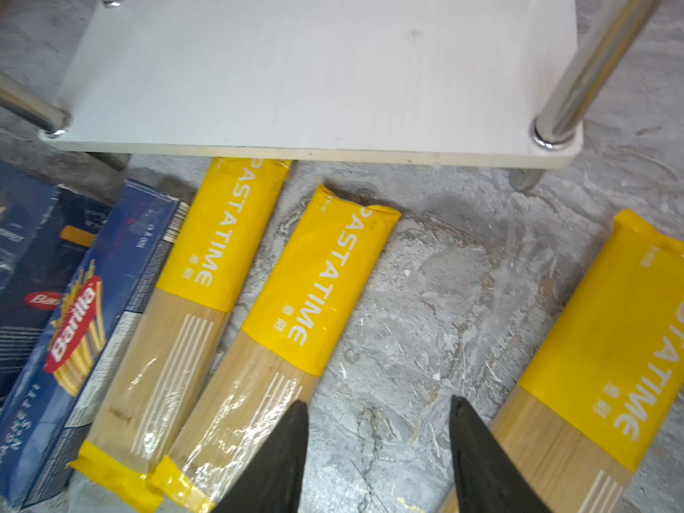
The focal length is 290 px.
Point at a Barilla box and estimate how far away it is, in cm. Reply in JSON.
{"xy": [36, 437], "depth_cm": 24.2}
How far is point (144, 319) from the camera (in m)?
0.268
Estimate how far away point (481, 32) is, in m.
0.248
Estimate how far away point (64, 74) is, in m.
0.418
